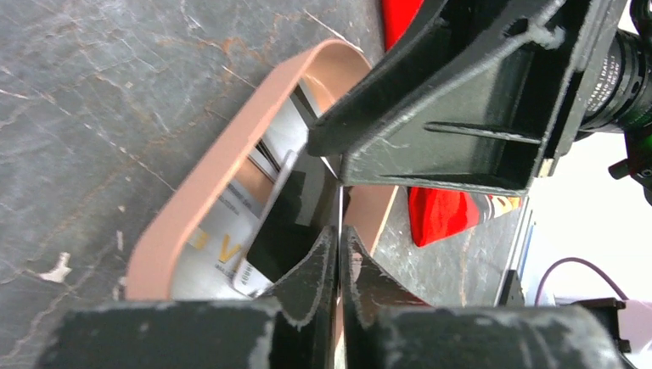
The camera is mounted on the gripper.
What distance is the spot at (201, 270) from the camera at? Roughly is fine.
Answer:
16 cm.
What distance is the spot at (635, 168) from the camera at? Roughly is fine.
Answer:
20 cm.
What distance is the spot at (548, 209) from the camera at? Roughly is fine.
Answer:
69 cm.
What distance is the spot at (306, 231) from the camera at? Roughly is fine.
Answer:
21 cm.
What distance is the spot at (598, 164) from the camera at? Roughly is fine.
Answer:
60 cm.
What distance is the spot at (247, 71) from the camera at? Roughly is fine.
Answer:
21 cm.
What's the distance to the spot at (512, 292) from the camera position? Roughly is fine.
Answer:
Maybe 52 cm.
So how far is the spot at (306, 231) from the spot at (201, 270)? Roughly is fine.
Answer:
Roughly 7 cm.
